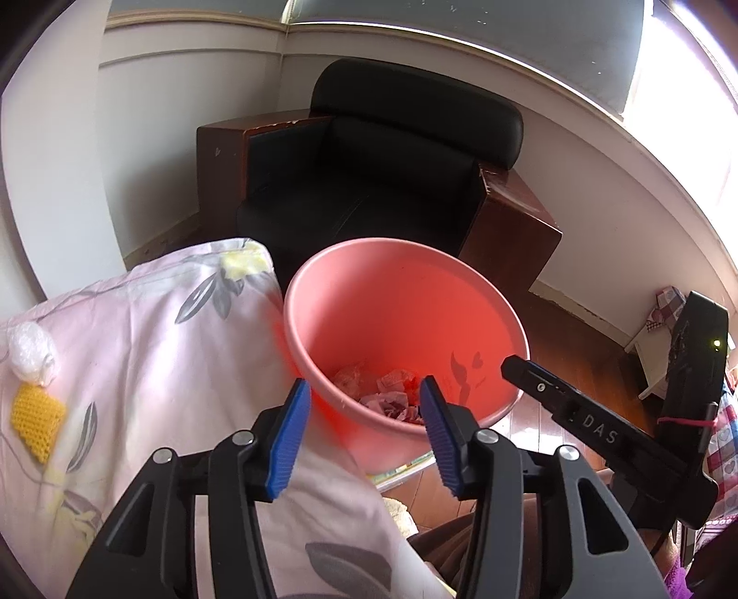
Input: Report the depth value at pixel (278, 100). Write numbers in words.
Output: One hundred twelve centimetres
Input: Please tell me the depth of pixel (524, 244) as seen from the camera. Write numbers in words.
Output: Forty-nine centimetres
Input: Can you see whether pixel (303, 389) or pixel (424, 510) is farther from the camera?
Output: Pixel (424, 510)
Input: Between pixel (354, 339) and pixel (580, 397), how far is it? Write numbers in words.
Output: Thirty centimetres
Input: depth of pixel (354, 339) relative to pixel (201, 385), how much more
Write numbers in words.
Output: Twenty centimetres
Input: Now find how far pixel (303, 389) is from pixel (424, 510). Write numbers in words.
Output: Sixty-five centimetres
